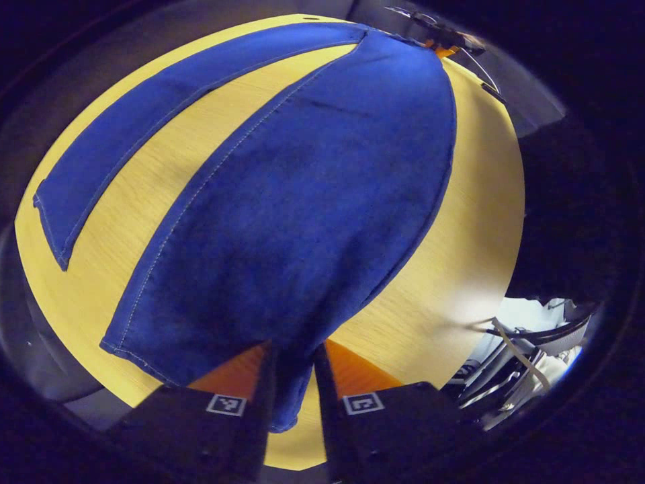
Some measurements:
What's the as-the-crow-flies distance from the yellow wooden table @ [468, 234] to the surface at [227, 231]? Report lengths in cm. Spell it out.
Answer: Twenty-one centimetres.
Camera-to-yellow wooden table @ [468, 234] range? Report lengths in cm. Spell it out.
Answer: Eighteen centimetres.
How far away does the surface at [227, 231] sit from the point where this was shot? Report lengths in cm. Spell it out.
Answer: Fourteen centimetres.
What distance is the surface at [369, 325] from the camera at? Report lengths in cm. Spell it out.
Answer: Fifteen centimetres.
Tell me how far it is between the surface at [179, 328] and the surface at [170, 205]. Report lengths in cm. Spell it out.
Answer: Eleven centimetres.
Which is the more distant of the surface at [170, 205] and the surface at [179, 328]?
Answer: The surface at [170, 205].
I want to know how far the surface at [184, 258] is from the camera. Report lengths in cm. Spell it out.
Answer: Thirteen centimetres.
Depth check: which is nearer the camera, the surface at [407, 243] or the surface at [242, 319]?
Answer: The surface at [242, 319].
